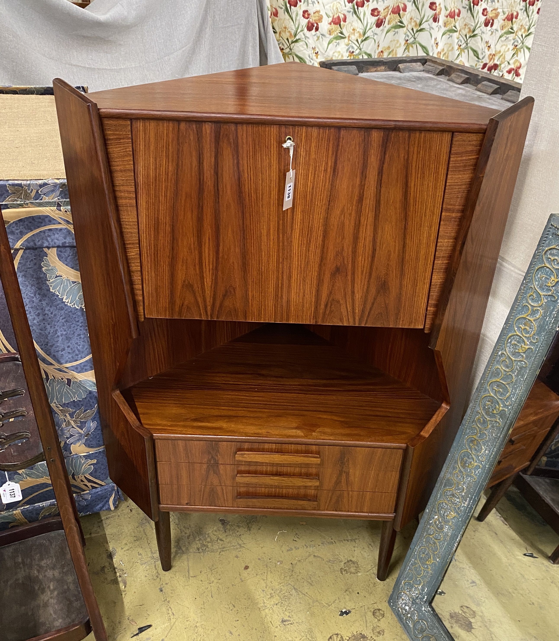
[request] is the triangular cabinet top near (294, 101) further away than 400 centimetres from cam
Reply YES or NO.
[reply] NO
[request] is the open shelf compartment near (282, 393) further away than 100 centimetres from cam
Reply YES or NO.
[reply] YES
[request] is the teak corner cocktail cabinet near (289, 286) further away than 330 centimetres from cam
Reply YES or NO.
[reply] NO
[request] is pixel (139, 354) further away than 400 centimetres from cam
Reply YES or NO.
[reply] NO
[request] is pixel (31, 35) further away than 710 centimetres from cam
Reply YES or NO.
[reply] NO
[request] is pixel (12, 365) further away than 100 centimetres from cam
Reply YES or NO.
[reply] YES
